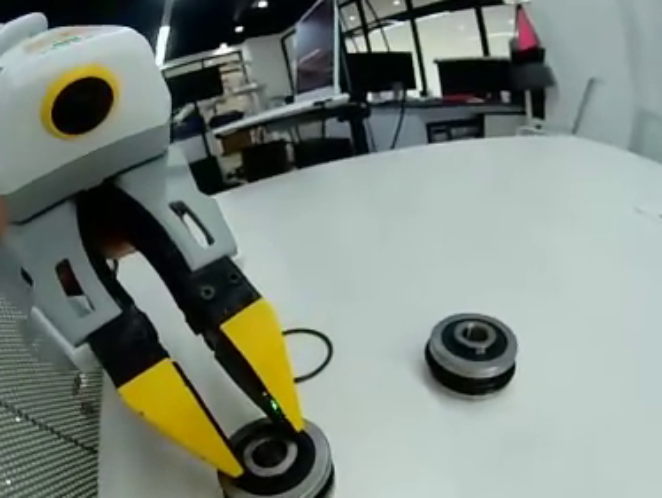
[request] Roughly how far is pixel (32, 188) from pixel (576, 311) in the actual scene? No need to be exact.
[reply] 28 cm
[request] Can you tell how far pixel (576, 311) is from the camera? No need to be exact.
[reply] 20 cm
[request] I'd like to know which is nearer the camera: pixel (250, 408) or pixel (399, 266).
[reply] Pixel (250, 408)
